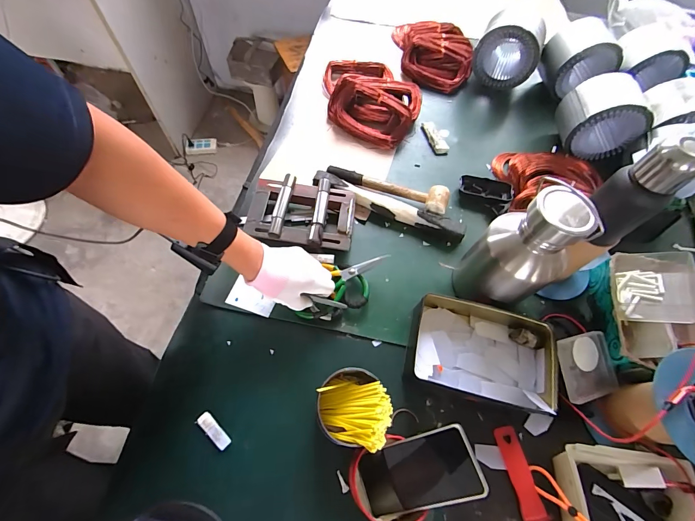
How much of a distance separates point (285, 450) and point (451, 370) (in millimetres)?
283

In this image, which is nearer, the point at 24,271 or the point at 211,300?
the point at 24,271

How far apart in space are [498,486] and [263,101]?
81.65 inches

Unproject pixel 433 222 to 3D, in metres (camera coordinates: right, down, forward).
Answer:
(0.169, -0.074, 0.649)

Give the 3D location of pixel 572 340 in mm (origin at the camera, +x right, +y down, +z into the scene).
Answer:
(368, 131, 541)

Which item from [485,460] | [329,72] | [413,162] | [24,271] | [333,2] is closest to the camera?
[24,271]

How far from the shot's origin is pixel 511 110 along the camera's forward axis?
902mm

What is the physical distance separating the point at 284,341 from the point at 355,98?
0.606 m

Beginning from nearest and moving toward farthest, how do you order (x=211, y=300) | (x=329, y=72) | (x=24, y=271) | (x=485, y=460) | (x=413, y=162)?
1. (x=24, y=271)
2. (x=485, y=460)
3. (x=211, y=300)
4. (x=413, y=162)
5. (x=329, y=72)

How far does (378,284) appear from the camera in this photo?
61.2 cm

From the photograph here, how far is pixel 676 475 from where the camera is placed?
1.526 ft

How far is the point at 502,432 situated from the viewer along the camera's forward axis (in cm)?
50.8

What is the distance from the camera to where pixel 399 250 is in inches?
25.59

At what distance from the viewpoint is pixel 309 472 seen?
48.3cm

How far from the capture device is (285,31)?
67.35 inches

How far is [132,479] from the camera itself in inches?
18.93

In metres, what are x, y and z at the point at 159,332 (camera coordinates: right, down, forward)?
(-0.723, 0.276, 1.276)

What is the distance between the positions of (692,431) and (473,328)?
27.9 cm

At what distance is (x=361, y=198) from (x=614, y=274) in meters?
0.474

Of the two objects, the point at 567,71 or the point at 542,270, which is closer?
the point at 542,270

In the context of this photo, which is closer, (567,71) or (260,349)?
(260,349)

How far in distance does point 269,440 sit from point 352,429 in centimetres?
14.4

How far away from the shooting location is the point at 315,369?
533 millimetres
